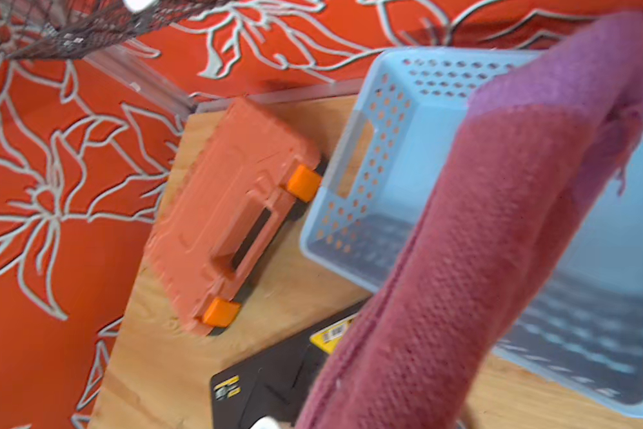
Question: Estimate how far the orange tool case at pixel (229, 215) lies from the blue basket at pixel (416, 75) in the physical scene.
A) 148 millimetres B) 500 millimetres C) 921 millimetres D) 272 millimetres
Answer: D)

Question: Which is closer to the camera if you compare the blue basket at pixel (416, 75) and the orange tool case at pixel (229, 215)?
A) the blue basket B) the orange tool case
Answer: A)

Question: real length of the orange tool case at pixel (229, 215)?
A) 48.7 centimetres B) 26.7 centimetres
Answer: B)

